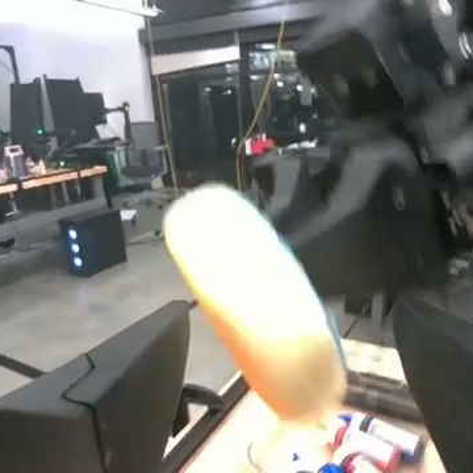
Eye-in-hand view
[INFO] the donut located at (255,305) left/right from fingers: 11 mm to the left
